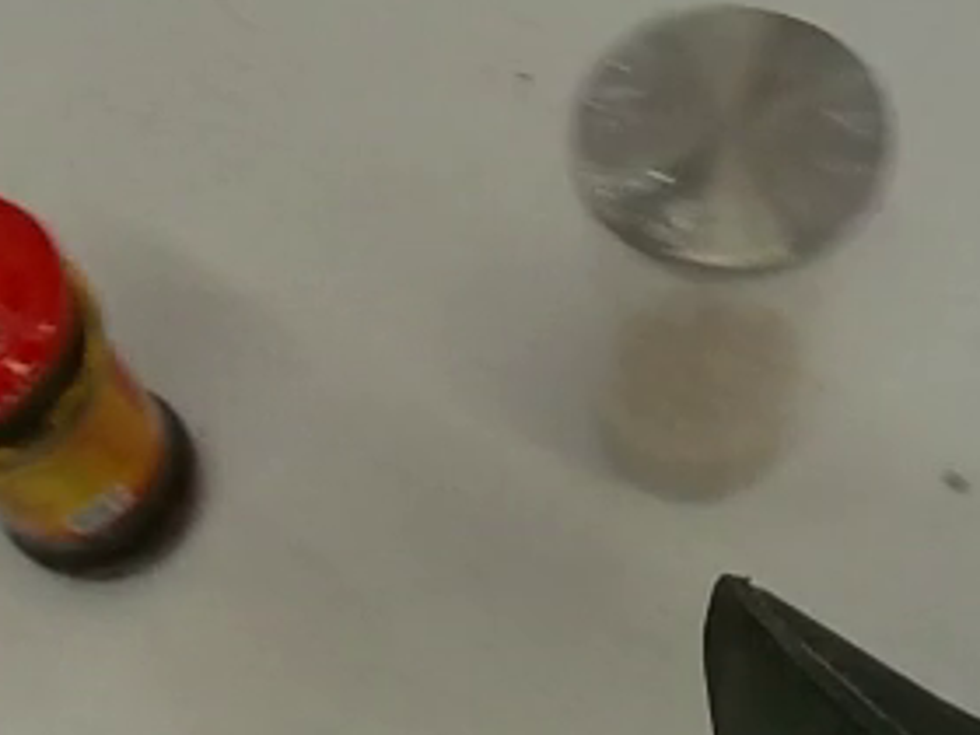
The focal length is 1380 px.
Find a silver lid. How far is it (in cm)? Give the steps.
Location: (722, 215)
Endpoints: (572, 140), (890, 140)
Size in pixels = 890 - 572 = 318 px
Real size ≈ 6.7 cm
Distance from the camera = focal length · real size / size in pixels = 1380 · 6.7 / 318 = 29.1 cm
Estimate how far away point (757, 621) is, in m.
0.13
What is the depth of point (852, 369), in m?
0.43
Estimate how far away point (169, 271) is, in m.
0.48
